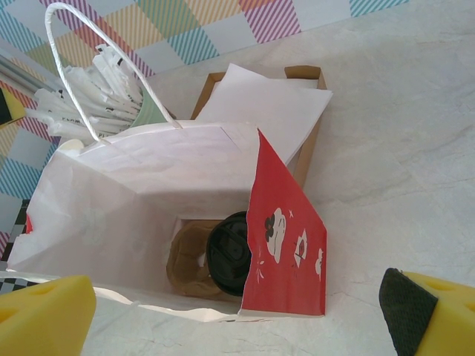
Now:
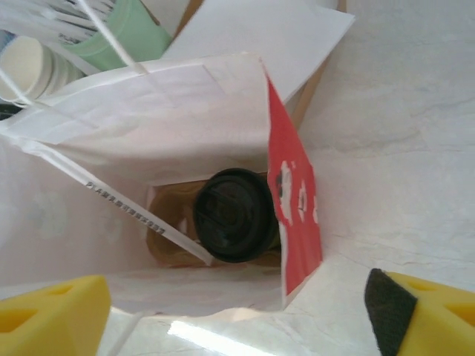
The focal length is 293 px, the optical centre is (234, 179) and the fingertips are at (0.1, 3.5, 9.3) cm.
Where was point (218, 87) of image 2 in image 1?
[233, 143]
